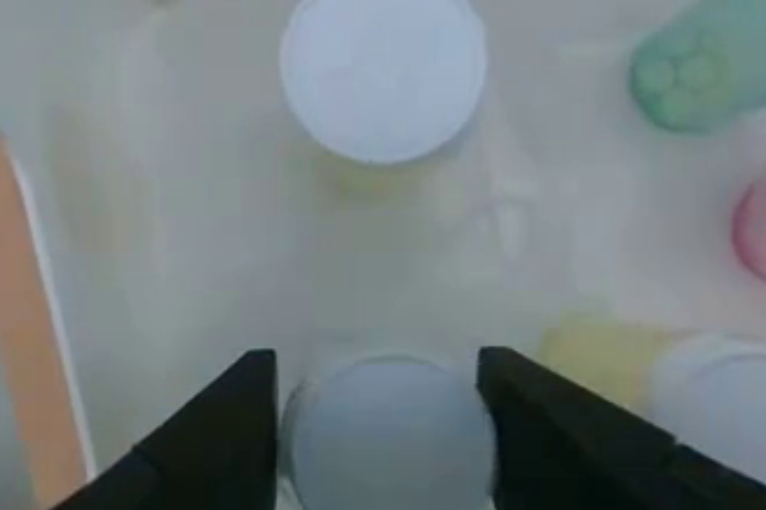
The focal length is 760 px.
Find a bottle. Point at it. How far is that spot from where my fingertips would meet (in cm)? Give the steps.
Where the fingertips would meet: at (385, 386), depth ≈ 10.9 cm
Bottle: at (385, 452), depth ≈ 9.1 cm
Ahead = object depth − fingertip depth = 9.1 − 10.9 = -1.8 cm
Right of the fingertips ≈ -0.2 cm
Down from the fingertips ≈ 0.5 cm
Distance = √(ahead² + right² + down²) = √((-1.8)² + (-0.2)² + 0.5²) = 1.9 cm
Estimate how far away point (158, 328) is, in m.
0.159
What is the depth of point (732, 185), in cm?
15.4
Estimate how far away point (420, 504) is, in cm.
9.1
